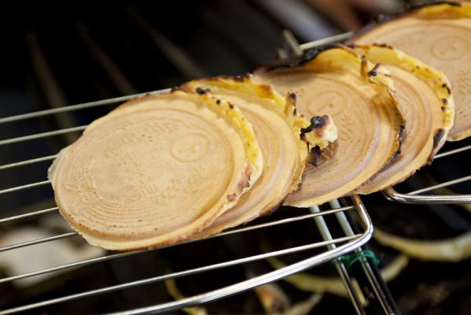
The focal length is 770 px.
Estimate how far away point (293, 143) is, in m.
0.41
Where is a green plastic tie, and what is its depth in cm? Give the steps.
Location: (357, 257)
Opposite edges: (333, 261), (377, 257)
Size in pixels = sqrt((377 - 333)^2 + (261 - 257)^2) = 44 px
Real size ≈ 2.3 cm
Depth = focal length * real size / size in pixels = 770 * 2.3 / 44 = 40.2 cm
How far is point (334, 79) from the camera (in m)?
0.44
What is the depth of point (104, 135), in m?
0.43
